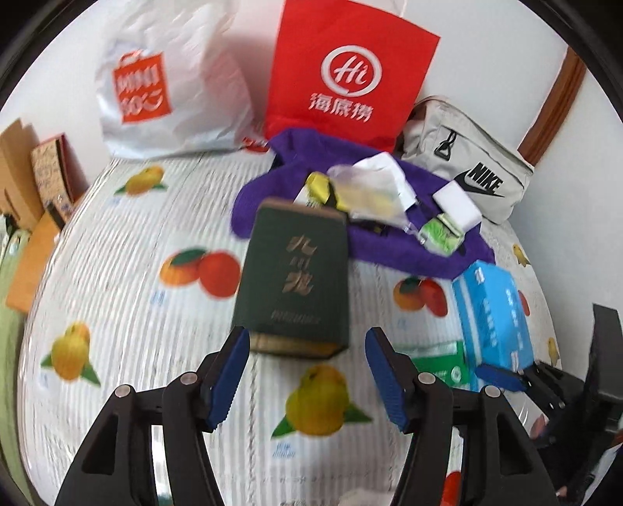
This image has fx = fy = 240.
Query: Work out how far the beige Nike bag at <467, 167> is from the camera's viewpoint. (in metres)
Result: Approx. 0.345 m.
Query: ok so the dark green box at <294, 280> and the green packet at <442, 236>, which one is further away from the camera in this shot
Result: The green packet.
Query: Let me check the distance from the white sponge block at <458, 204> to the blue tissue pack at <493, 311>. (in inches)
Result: Approx. 7.5 in.
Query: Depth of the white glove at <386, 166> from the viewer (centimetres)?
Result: Approx. 31.2 cm.
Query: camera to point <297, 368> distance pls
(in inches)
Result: Approx. 7.5 in.
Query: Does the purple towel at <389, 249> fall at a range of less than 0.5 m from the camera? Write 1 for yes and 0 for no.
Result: 1
